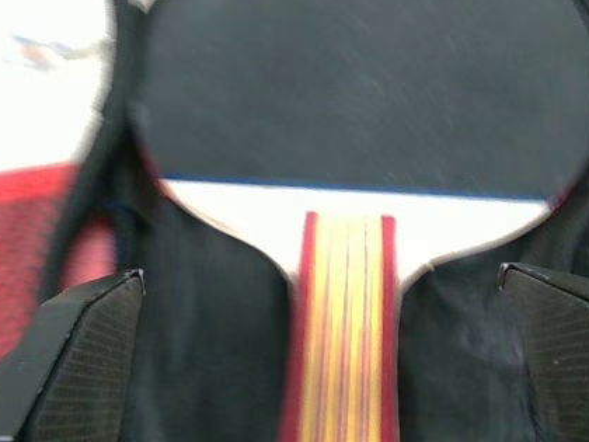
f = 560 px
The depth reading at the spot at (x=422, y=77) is one hundred eighty-six millimetres.
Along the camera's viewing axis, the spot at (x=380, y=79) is one hundred eighty-seven millimetres out.
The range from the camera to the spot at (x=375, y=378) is one hundred thirty-three millimetres.
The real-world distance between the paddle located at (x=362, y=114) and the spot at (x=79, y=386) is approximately one hundred thirty-four millimetres.
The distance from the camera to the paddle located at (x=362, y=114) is one hundred eighty-one millimetres.
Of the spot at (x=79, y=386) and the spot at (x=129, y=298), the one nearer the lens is the spot at (x=79, y=386).
